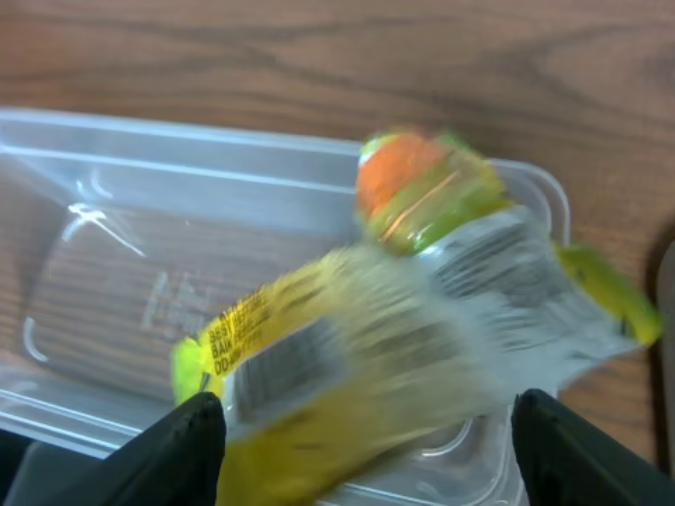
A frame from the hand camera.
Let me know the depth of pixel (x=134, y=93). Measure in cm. Approximately 35.7 centimeters.
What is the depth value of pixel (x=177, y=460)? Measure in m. Approximately 0.075 meters.
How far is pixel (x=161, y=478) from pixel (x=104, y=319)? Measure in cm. Approximately 25.6 centimeters.
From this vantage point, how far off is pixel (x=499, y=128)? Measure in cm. Approximately 28.1 centimeters.
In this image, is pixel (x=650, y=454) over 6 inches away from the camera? Yes.
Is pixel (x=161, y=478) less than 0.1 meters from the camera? Yes.
